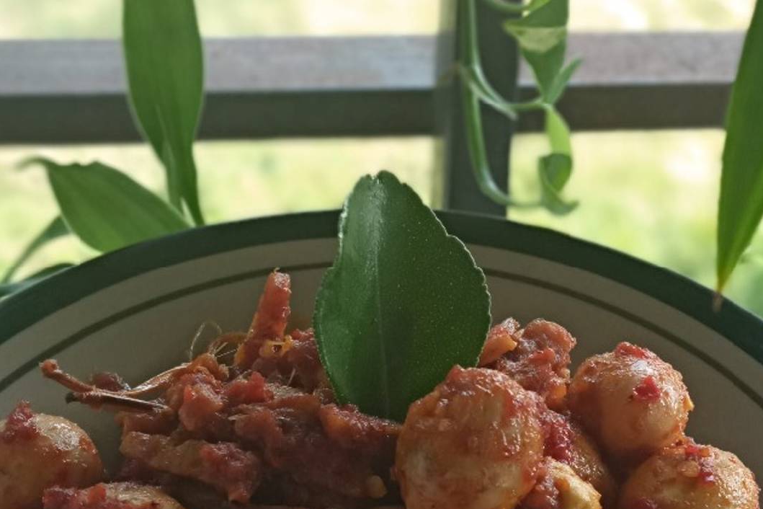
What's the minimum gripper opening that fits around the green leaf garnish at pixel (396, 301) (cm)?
3.5 cm.

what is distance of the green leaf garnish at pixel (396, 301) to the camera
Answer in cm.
33.2 cm.

